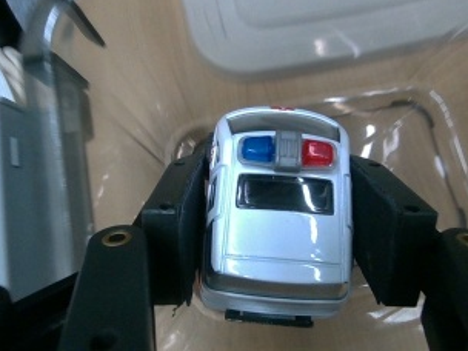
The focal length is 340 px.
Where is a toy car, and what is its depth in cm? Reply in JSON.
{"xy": [277, 242], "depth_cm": 8.3}
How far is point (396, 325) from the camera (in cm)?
20.6
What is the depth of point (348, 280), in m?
0.081
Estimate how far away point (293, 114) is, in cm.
10.1
